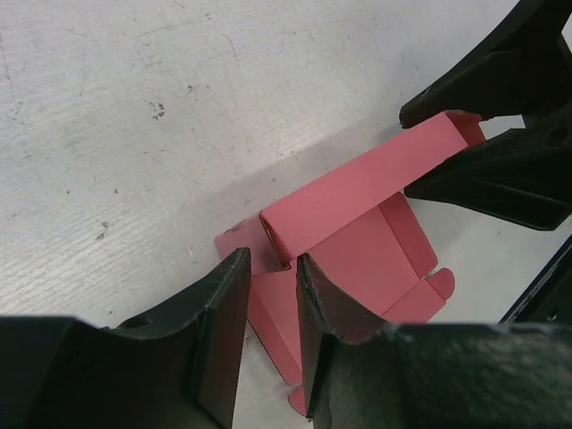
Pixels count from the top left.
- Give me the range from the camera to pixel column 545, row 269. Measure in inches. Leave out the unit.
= 12.9
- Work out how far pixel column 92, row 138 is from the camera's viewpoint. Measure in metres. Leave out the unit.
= 0.195
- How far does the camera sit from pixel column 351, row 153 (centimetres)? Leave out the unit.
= 26.3
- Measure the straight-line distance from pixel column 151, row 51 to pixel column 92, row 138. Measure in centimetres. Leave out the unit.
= 6.9
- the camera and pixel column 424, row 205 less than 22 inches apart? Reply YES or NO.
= YES
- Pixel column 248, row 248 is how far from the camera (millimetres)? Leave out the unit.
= 155
